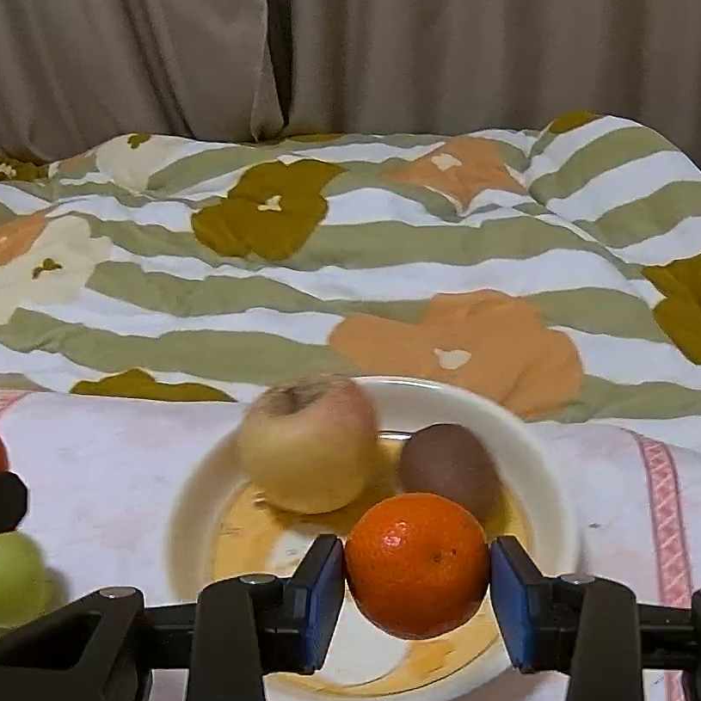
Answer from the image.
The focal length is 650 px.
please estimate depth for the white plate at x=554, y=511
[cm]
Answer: Roughly 30.3 centimetres.
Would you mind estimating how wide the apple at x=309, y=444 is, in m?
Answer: Roughly 0.071 metres.
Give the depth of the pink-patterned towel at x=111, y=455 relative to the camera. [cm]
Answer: 38.5 centimetres or so.
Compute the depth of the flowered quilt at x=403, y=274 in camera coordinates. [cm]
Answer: 82.7 centimetres.
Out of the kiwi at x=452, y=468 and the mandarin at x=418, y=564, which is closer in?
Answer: The mandarin, by the look of it.
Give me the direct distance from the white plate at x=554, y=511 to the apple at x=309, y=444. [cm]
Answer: About 12.2 centimetres.
